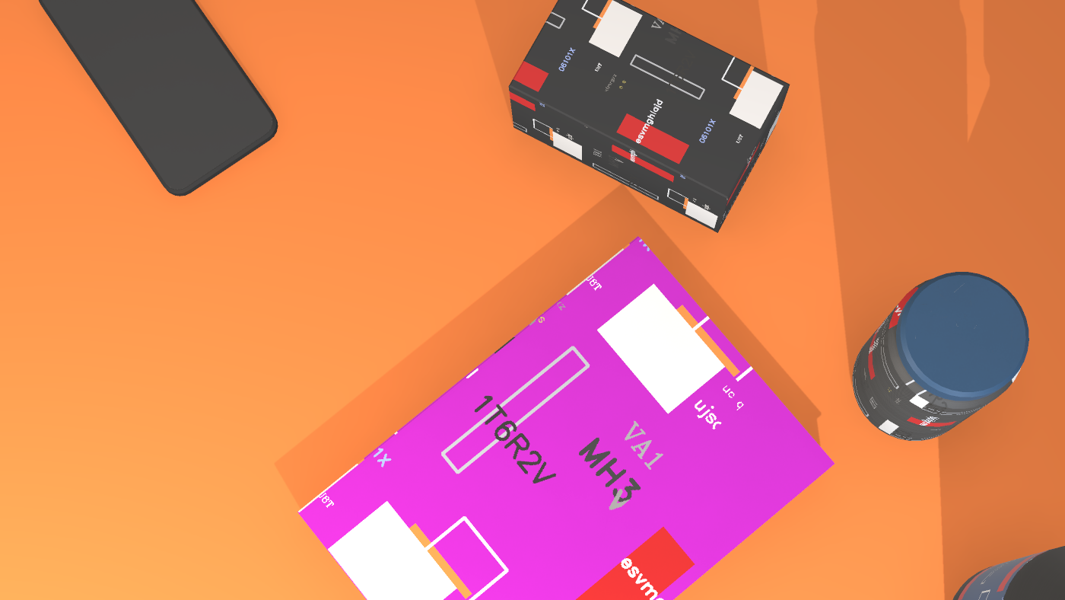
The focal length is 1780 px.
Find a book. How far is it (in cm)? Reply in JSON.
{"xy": [576, 459], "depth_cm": 90.8}
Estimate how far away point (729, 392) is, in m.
0.913
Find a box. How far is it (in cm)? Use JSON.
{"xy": [646, 105], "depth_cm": 89.8}
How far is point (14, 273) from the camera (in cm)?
96.2
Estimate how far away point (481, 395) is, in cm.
91.6
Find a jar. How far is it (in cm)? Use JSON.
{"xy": [940, 355], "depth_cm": 80.0}
